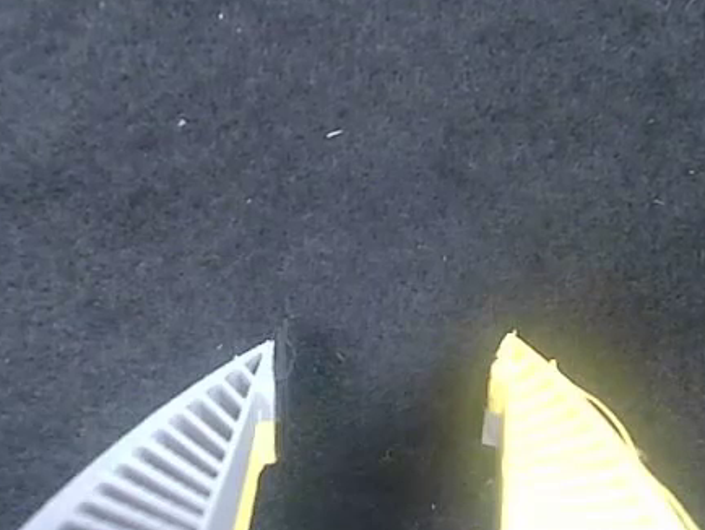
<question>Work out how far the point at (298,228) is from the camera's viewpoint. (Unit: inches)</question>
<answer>5.3</answer>
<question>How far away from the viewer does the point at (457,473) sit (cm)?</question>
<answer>14.8</answer>
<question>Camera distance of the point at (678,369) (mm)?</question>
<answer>149</answer>
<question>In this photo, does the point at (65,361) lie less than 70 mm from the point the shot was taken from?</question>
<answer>no</answer>
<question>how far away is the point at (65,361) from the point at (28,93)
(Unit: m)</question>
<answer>0.047</answer>
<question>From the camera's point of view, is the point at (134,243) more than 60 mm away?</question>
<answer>yes</answer>
